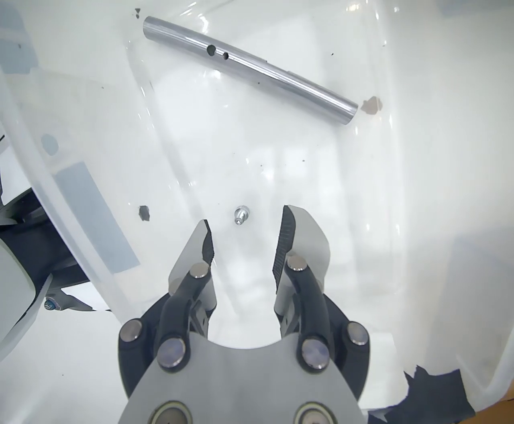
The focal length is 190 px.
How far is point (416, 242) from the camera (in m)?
0.166
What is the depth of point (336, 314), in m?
0.071
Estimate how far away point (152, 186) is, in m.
0.176
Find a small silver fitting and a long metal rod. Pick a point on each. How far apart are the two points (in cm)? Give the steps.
Small silver fitting: at (240, 213), depth: about 17.5 cm
Long metal rod: at (248, 69), depth: about 12.7 cm
Difference in the image plane: about 10.0 cm
Depth difference = 17.5 - 12.7 = 4.8 cm
Distance = sqrt(difference in the image plane^2 + depth difference^2) = sqrt(10.0^2 + 4.8^2) = 11.1 cm
